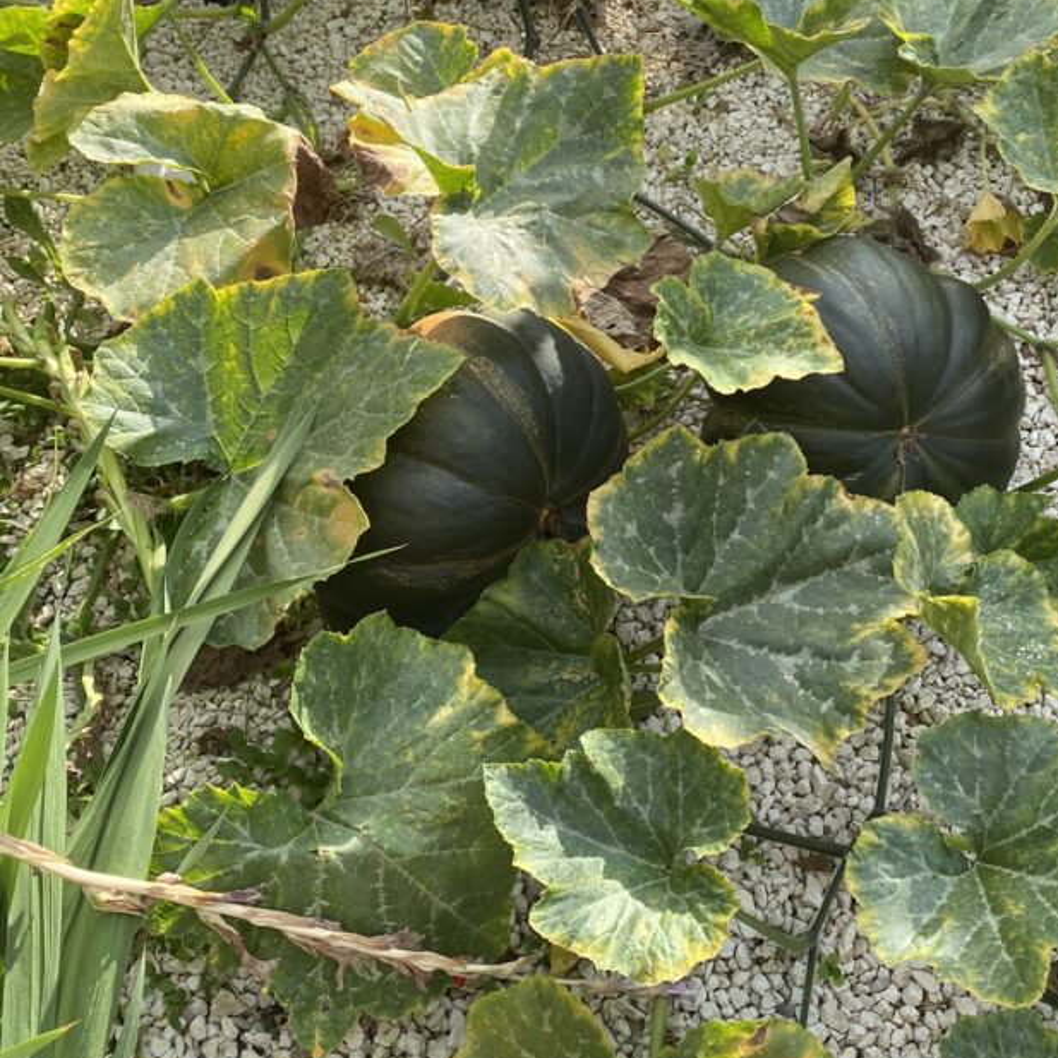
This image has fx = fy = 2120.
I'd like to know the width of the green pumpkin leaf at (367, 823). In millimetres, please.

269

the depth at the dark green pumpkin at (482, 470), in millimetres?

1520

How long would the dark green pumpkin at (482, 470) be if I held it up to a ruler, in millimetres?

261

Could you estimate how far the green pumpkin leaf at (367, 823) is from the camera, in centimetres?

135.5

